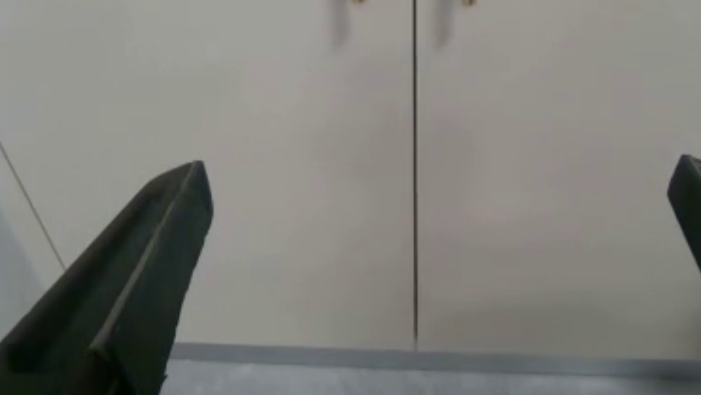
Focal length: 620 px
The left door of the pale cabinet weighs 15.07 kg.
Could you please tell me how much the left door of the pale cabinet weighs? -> The left door of the pale cabinet weighs 15.07 kg.
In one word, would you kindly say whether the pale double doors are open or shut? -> Shut
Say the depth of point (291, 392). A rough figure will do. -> around 844 millimetres
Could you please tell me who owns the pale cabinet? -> I'm sorry, but the photo can't show who owns the cabinet.
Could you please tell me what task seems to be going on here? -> The gripper seems to be facing a cabinet, possibly getting ready to open it.
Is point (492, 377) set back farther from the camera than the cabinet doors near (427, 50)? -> yes
